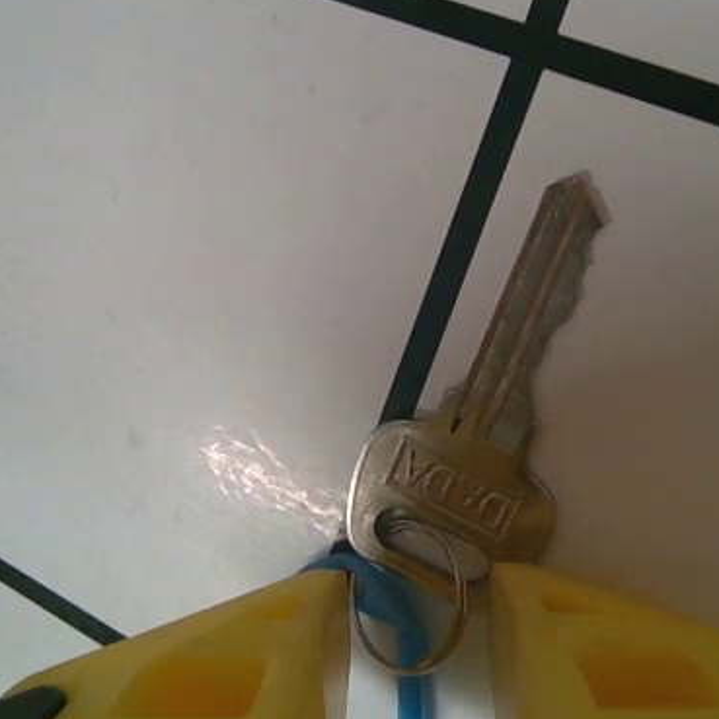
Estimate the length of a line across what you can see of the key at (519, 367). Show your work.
Real span ≈ 5.1 cm
Edges: (413, 579), (599, 208)
Span in the image = √((599 − 413)² + (579 − 208)²) = 415 px
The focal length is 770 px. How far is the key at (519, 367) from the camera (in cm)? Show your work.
Distance from the camera = focal length × real span / span in the image = 770 × 5.1 / 415 = 9.5 cm
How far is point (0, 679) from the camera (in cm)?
12.7
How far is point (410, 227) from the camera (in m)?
0.093
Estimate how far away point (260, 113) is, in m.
0.098
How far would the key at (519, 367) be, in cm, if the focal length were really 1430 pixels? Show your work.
Distance from the camera = focal length × real span / span in the image = 1430 × 5.1 / 415 = 17.6 cm
